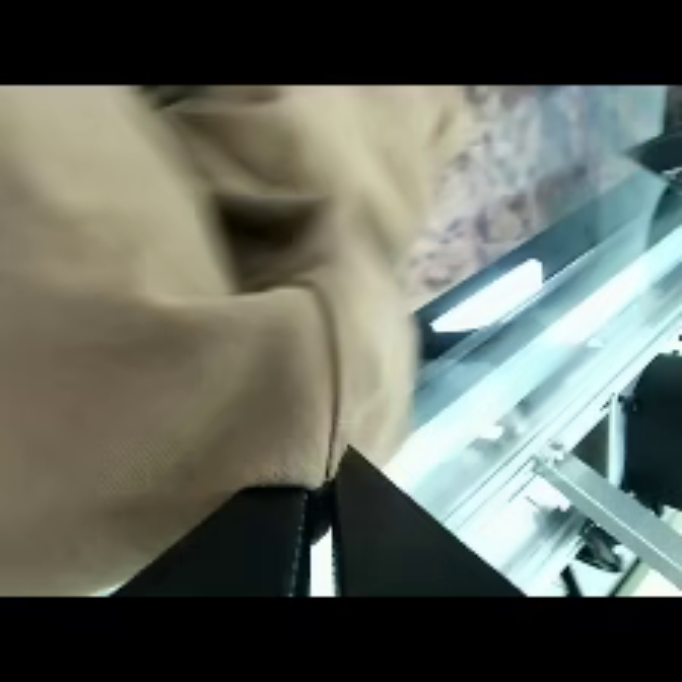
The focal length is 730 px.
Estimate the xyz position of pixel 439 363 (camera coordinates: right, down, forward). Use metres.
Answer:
(0.083, 0.008, 0.501)

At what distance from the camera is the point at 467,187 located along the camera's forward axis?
18.58 inches

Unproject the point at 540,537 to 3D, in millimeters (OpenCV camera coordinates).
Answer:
(199, 166, 656)

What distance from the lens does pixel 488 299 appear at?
52.9 cm

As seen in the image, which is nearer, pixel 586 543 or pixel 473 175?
pixel 473 175

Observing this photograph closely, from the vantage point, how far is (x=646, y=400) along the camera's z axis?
0.661m

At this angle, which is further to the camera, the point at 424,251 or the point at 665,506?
the point at 665,506

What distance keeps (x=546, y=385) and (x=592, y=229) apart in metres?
0.137

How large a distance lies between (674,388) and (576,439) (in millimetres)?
119

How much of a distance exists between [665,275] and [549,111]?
265 mm

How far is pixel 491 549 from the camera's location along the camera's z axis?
0.596 m

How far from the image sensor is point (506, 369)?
0.539 meters

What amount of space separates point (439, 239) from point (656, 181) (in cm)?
31.6

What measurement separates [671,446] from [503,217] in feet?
0.951

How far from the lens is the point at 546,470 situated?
56.8cm

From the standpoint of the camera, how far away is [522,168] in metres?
0.512

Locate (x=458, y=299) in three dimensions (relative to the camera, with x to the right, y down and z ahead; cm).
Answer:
(9.6, -3.6, 50.3)

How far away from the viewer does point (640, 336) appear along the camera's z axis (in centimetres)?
68.9

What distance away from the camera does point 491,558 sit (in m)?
0.601

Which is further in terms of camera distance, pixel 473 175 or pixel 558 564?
pixel 558 564

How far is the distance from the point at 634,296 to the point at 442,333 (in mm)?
258
